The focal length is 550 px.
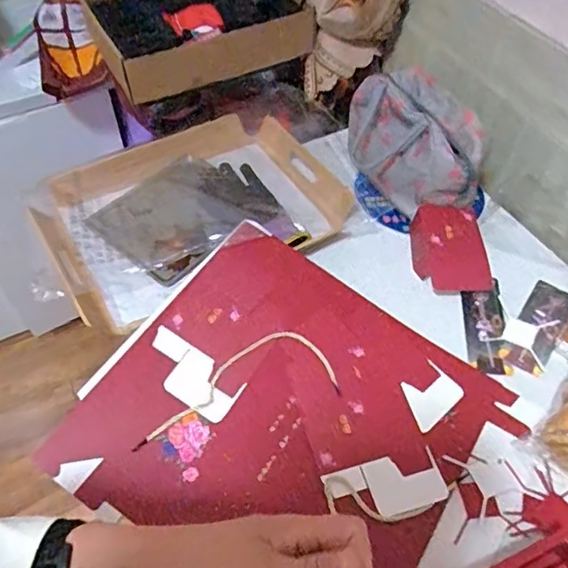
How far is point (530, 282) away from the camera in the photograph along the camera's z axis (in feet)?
2.67

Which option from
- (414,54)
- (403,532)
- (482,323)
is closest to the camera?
(403,532)

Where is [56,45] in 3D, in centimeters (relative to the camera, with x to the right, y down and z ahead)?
(-43.9, -46.0, 106.6)

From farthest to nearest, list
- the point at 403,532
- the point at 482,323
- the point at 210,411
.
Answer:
the point at 482,323
the point at 210,411
the point at 403,532

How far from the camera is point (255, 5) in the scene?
1.07 meters

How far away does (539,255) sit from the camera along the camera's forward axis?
85.4cm

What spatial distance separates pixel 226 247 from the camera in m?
0.75

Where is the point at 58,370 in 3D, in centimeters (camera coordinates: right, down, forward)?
(-60.5, 23.2, 148.0)

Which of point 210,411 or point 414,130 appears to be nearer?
point 210,411

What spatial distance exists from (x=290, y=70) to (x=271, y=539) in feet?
3.03

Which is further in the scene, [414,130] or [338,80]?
[338,80]

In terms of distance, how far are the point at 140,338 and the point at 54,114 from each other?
595 mm

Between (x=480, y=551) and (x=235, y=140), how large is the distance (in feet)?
2.45

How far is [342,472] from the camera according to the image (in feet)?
2.07

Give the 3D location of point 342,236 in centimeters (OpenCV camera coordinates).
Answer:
(8.9, -7.3, 84.8)

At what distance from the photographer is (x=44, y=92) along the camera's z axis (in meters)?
1.02

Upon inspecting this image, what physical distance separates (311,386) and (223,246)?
0.22 metres

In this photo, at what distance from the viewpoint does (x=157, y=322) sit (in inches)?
27.29

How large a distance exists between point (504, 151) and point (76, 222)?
0.68m

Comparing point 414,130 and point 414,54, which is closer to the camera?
point 414,130

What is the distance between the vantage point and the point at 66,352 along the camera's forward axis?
1.49 meters

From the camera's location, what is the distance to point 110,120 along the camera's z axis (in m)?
1.09

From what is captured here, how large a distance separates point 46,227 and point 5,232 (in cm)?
52.2
